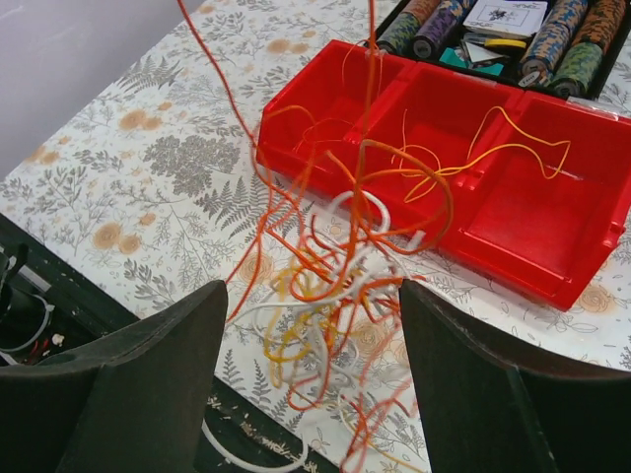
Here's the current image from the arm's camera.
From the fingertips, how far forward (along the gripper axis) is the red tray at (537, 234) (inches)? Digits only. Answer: 7
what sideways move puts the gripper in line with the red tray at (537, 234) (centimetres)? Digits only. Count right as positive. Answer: +23
